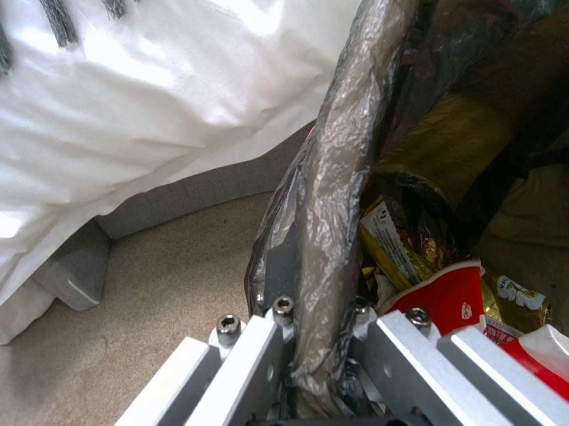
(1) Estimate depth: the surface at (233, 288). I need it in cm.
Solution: 58.4cm
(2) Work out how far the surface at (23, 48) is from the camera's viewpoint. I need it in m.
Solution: 0.309m
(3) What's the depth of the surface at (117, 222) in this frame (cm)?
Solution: 70.4cm
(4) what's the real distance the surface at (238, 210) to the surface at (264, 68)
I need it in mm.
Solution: 372mm
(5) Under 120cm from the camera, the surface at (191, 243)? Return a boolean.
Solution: true
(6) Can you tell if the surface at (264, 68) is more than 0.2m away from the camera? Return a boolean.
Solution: true
